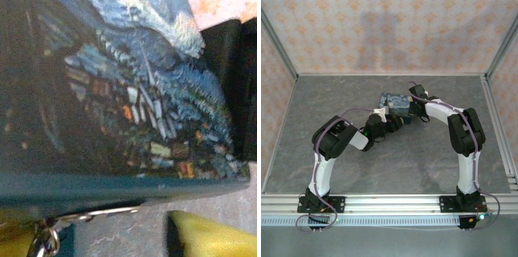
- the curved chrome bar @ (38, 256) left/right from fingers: left by 0.6 inches
